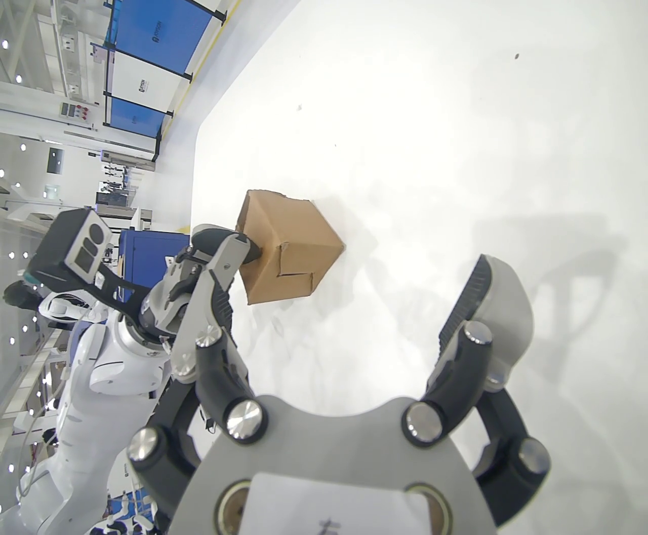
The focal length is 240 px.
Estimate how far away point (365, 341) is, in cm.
23.0
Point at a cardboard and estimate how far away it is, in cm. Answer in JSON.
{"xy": [300, 245], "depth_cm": 22.0}
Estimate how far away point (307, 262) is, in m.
0.241
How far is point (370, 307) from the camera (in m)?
0.228
